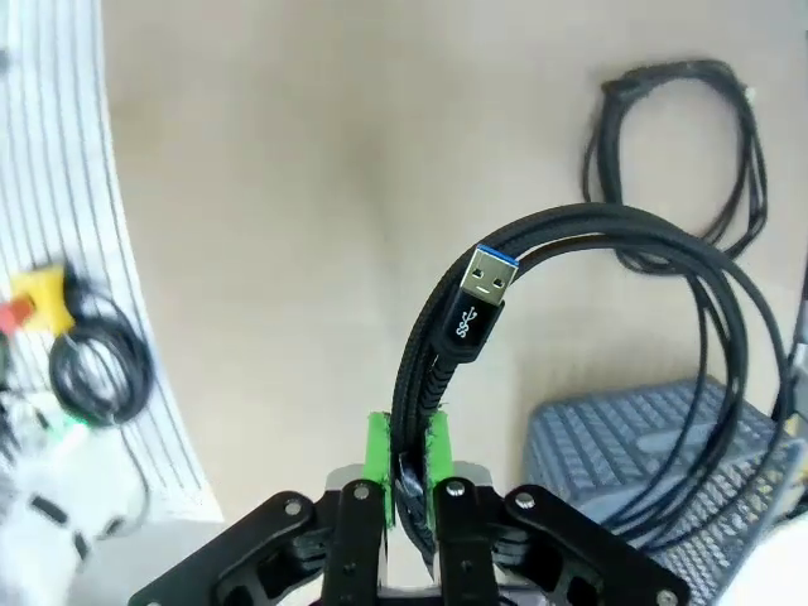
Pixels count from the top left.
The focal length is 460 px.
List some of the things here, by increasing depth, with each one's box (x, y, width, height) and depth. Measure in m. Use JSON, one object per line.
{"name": "coiled black cable", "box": [581, 59, 187, 215], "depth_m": 0.278}
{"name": "gray plastic basket", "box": [524, 380, 281, 226], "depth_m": 0.278}
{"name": "coiled black cable", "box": [49, 285, 105, 142], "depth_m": 0.477}

